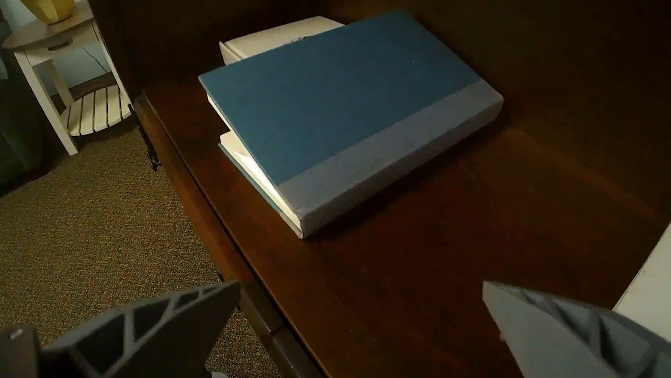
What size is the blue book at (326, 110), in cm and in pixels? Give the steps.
Real span ≈ 24.4 cm
Edges: (237, 166), (438, 40)
Span in pixels = √((438 − 237)² + (166 − 40)²) = 237 px
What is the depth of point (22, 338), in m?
0.052
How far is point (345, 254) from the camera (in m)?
0.263
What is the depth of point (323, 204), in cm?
26.0
